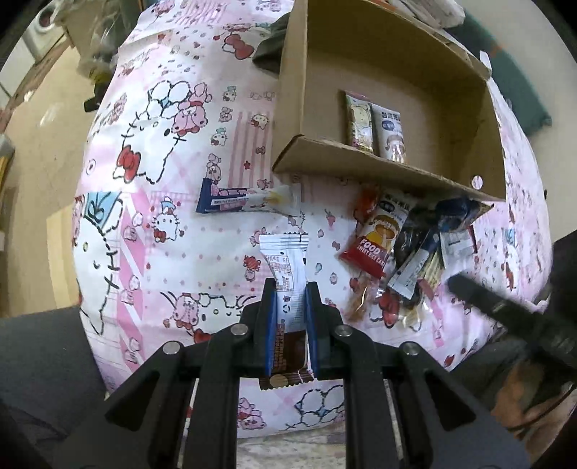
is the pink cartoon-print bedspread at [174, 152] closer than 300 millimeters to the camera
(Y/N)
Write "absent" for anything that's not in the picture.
Y.
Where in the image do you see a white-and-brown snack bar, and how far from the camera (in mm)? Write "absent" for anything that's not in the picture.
[286, 267], 120 millimeters
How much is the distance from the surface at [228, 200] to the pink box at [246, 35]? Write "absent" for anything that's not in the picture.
absent
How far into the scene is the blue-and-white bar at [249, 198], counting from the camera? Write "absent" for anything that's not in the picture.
180 millimeters.
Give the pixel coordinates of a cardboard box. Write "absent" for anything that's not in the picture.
[363, 163]
